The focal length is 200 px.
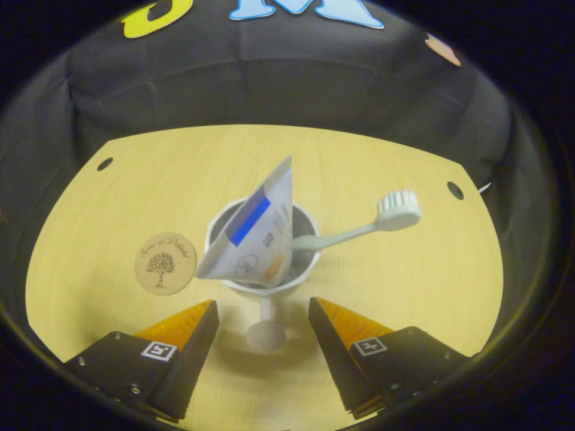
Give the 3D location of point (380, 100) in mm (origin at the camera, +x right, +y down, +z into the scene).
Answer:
(235, -312, 341)

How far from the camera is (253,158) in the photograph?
31.0 cm

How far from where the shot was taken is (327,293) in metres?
0.183

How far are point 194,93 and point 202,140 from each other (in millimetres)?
212

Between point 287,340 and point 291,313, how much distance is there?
0.033 meters

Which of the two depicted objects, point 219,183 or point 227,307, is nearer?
point 227,307

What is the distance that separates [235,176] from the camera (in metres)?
0.280

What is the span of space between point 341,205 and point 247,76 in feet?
1.330

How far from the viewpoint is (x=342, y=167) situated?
0.307 meters

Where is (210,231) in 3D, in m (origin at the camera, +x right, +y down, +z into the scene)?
(-0.052, 0.013, 0.122)

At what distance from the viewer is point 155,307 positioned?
0.149 m

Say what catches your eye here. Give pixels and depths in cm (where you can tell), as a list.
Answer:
- toothpaste [254, 239]
- coaster [165, 264]: 17.8 cm
- cup [236, 287]
- toothbrush [357, 231]
- worktop [386, 281]: 19.1 cm

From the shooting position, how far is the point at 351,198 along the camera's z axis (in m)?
0.265

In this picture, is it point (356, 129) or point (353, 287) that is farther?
point (356, 129)

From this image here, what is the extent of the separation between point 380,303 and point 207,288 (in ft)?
0.622

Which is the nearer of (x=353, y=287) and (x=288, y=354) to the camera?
(x=288, y=354)

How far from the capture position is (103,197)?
24.7 centimetres

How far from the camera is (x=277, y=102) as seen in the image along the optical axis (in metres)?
0.399
